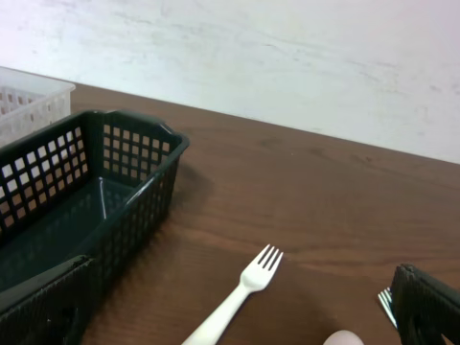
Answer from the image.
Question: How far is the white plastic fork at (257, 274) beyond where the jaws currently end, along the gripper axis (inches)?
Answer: 6.2 inches

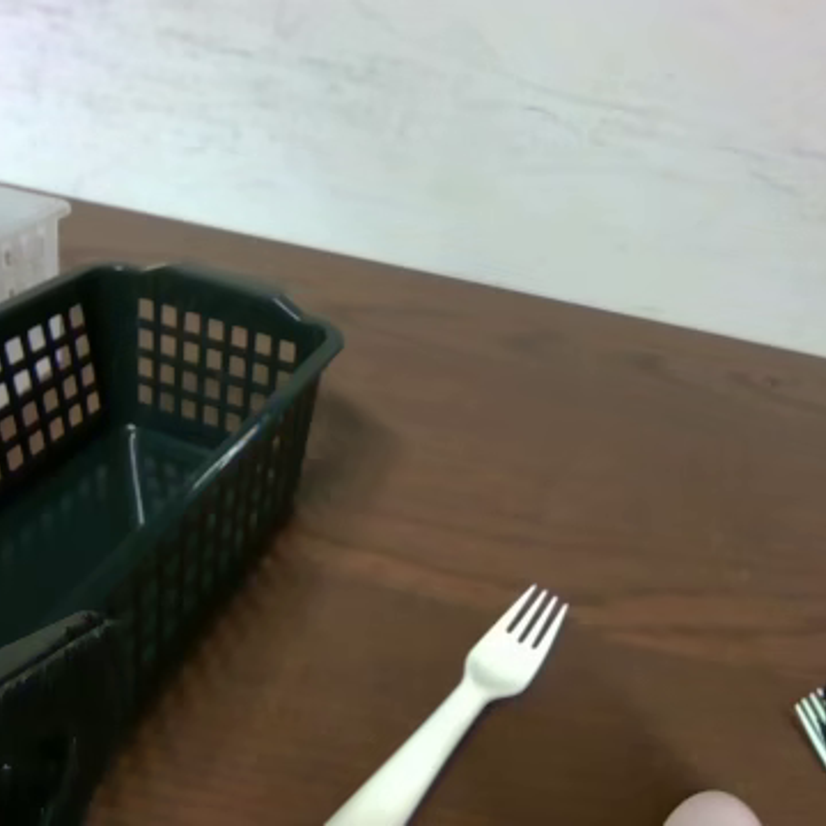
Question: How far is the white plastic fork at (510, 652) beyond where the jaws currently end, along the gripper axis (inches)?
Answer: 6.3 inches

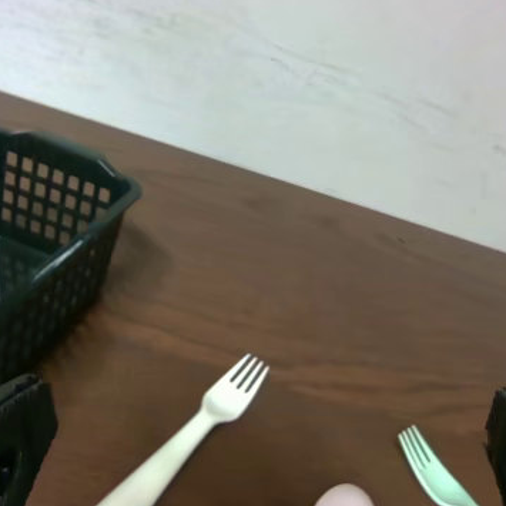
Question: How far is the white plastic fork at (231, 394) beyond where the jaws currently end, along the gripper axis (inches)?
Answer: 6.4 inches

